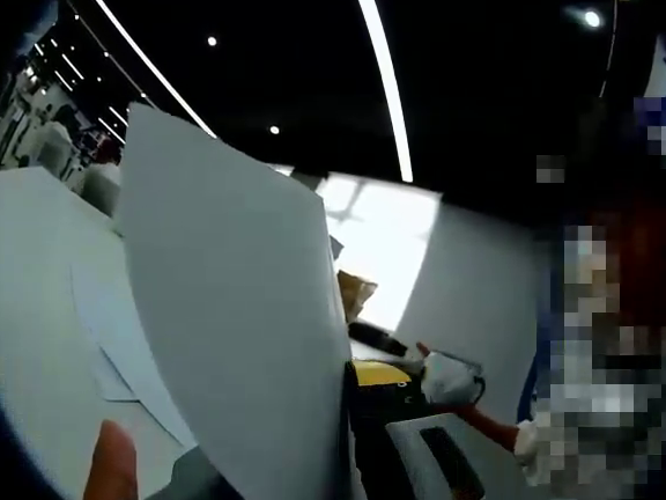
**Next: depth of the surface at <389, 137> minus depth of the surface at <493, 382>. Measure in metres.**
1.00 m.

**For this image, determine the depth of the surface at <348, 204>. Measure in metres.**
3.25 m.

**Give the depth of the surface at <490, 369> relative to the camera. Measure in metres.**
1.68 m.

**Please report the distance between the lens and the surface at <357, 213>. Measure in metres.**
3.13 m.

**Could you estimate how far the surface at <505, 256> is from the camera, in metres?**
2.12 m.

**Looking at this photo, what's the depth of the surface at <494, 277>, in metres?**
2.09 m.

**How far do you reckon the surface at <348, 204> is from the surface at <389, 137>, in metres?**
1.06 m.

